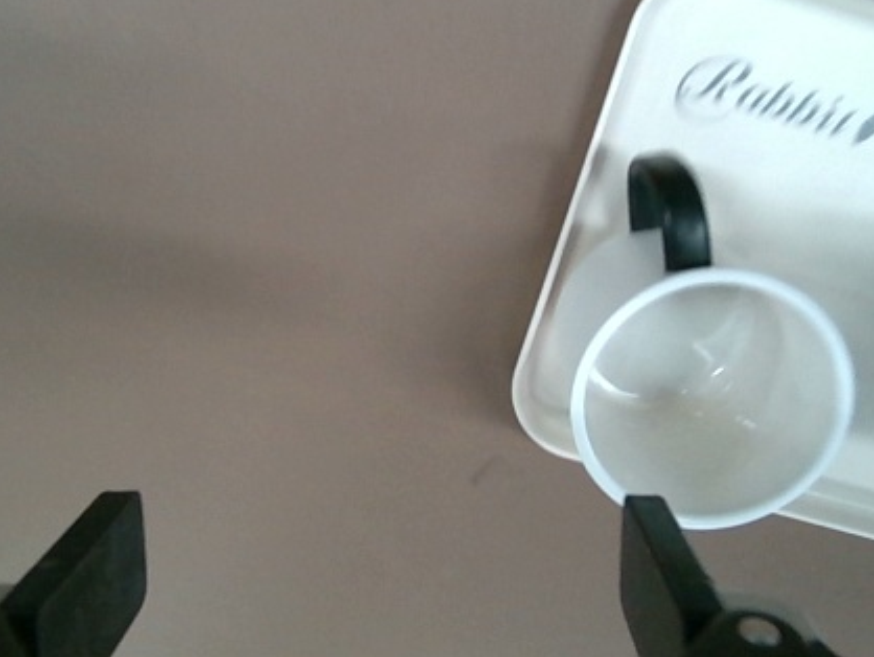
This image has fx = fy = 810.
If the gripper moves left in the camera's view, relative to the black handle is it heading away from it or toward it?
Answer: Away from it
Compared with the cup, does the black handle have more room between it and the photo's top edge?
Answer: No
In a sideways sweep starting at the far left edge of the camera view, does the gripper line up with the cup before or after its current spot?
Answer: After
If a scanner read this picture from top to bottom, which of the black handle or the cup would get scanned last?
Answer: The cup
